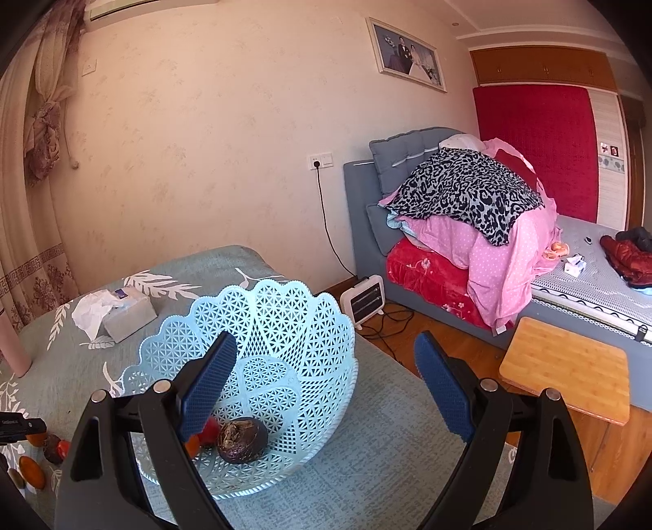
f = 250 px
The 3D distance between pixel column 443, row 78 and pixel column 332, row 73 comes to 1.69 m.
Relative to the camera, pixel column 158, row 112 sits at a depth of 0.87 m.
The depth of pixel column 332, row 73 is 1.32 m.
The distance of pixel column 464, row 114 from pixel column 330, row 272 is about 2.64 m.
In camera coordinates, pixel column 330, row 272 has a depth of 1.72 m.
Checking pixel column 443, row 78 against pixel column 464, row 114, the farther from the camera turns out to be pixel column 464, row 114.
